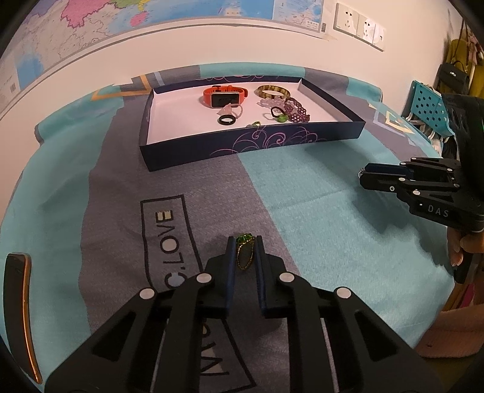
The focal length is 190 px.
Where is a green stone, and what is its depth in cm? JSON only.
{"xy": [244, 252], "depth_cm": 12.3}
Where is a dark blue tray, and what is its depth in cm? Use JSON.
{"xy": [250, 144], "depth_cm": 19.0}
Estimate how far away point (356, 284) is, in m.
0.111
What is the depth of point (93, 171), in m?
0.164
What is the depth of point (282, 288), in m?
0.069
